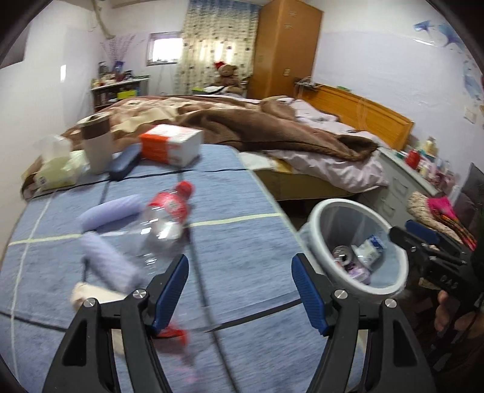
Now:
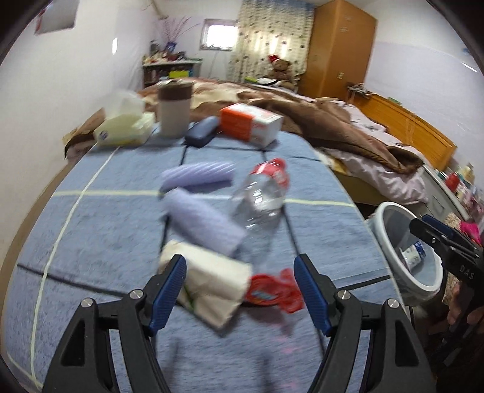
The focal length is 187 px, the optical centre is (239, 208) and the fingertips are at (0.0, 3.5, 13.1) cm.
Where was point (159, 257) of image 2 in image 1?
[71, 298]
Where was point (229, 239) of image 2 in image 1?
[122, 278]
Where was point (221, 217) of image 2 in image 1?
[118, 257]
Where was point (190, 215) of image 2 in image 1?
[96, 257]
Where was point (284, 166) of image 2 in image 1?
[191, 188]
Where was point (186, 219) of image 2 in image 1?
[94, 261]
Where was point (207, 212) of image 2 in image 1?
[106, 253]
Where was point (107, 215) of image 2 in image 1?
[46, 260]
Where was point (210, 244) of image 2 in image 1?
[111, 283]
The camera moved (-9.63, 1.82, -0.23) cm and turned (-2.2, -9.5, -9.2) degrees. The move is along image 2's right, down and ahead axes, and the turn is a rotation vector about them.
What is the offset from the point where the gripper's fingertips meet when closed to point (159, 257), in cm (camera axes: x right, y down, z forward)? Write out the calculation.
In image 1: (71, 298)
Lens distortion: too large to triangulate
Depth: about 18.7 cm
Right of the camera: about -8.8 cm
Down from the camera: about 5.4 cm
Offset = (right, down, depth) - fingertips = (-8.8, 5.4, 18.7) - (0.0, 3.5, 13.1) = (-8.8, 1.9, 5.6) cm
Would the fingertips close on that exact spot? no
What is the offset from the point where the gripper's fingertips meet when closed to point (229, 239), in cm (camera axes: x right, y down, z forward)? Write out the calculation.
In image 1: (122, 278)
Lens distortion: too large to triangulate
Depth: about 18.4 cm
Right of the camera = (x - centre x) * depth / focal length = (229 - 239) * 18.4 / 187 = -1.0 cm
Down from the camera = (y - centre y) * depth / focal length = (239 - 208) * 18.4 / 187 = 3.1 cm
Offset = (right, down, depth) - fingertips = (-1.0, 3.1, 18.4) - (0.0, 3.5, 13.1) = (-1.0, -0.4, 5.3) cm
Would the fingertips close on that exact spot? no
